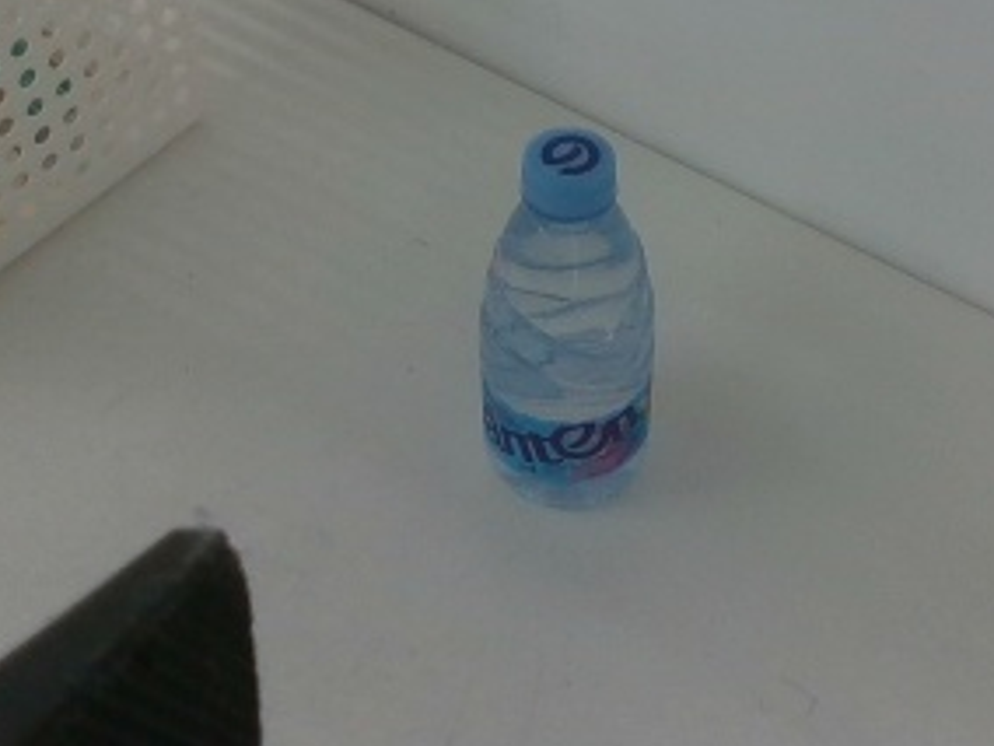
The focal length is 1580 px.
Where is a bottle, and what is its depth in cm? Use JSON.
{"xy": [568, 313], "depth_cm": 54.3}
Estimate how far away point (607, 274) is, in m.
0.539
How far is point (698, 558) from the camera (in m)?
0.611
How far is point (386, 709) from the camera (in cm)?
55.7
